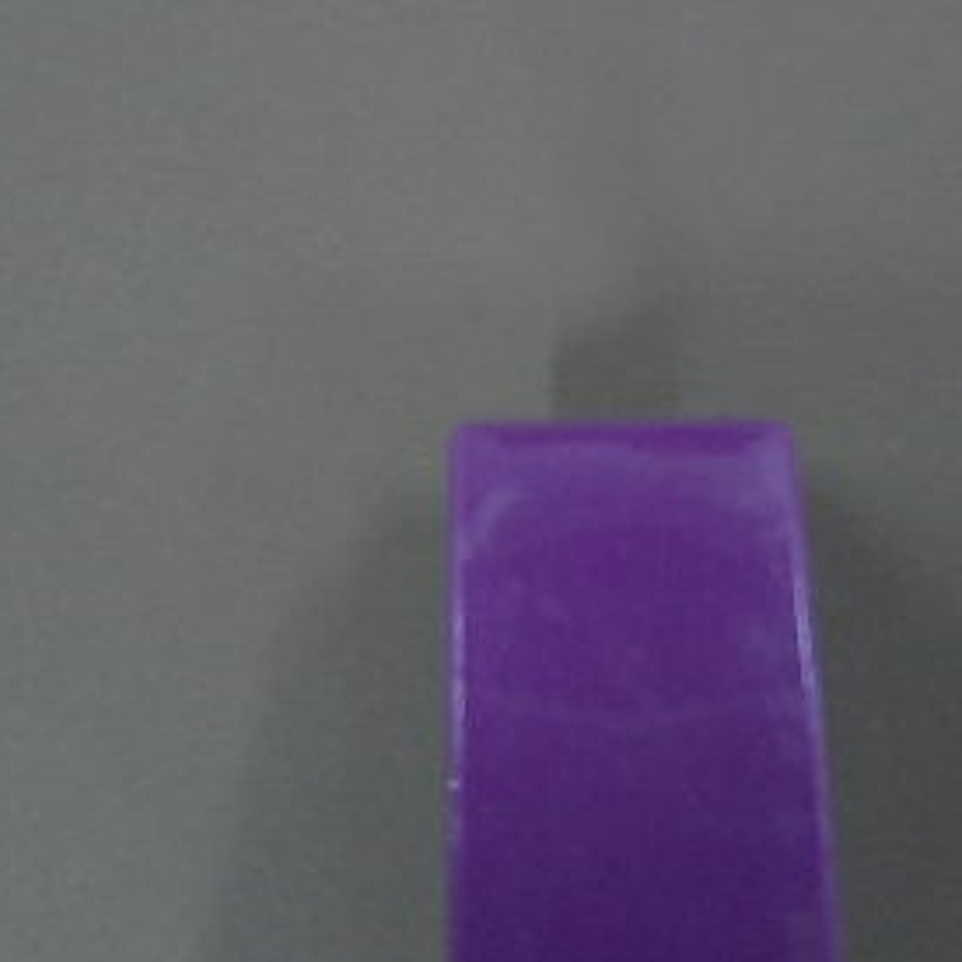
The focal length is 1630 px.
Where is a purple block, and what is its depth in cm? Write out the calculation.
Position in the image: (641, 837)
Edges: (456, 757), (823, 757)
Apparent size = 823 - 456 = 367 px
True size: about 3.0 cm
Depth = focal length * true size / apparent size = 1630 * 3.0 / 367 = 13.3 cm
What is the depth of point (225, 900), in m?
0.173
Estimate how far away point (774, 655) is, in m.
0.136
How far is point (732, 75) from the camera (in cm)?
17.7
